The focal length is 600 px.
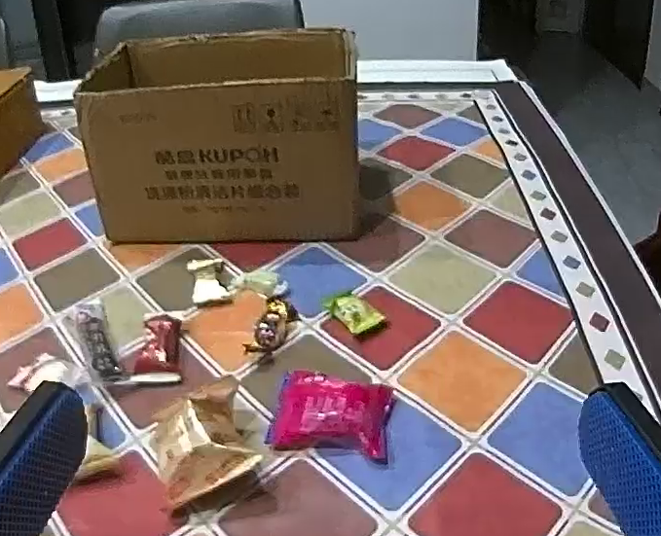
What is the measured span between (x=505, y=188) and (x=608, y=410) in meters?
0.516

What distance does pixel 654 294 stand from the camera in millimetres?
441

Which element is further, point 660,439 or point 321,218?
point 321,218

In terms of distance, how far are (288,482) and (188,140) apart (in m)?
0.275

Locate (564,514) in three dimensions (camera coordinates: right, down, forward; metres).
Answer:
(0.132, 0.144, 0.306)

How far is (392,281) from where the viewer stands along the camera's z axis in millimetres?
482

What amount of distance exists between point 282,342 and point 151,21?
73.9 centimetres

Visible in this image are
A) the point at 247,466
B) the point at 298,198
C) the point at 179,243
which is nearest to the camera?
the point at 247,466

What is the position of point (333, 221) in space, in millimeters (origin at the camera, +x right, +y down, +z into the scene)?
(3, -40, 512)

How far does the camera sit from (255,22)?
929 millimetres

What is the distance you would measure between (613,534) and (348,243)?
1.071 feet

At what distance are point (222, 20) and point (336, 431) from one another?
2.606 feet

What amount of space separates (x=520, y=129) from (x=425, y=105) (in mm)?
136

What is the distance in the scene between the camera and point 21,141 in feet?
2.307

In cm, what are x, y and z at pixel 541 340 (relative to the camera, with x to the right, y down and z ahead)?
(15.3, 5.5, 41.8)

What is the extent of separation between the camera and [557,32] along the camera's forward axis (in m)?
3.434

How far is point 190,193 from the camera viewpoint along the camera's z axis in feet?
1.631

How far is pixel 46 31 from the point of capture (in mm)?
1694

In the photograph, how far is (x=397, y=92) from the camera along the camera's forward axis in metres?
0.806

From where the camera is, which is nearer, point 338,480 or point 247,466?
point 247,466

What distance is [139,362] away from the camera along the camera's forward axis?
0.401 m

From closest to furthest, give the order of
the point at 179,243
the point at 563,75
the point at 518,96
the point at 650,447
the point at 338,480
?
the point at 650,447 → the point at 338,480 → the point at 179,243 → the point at 518,96 → the point at 563,75
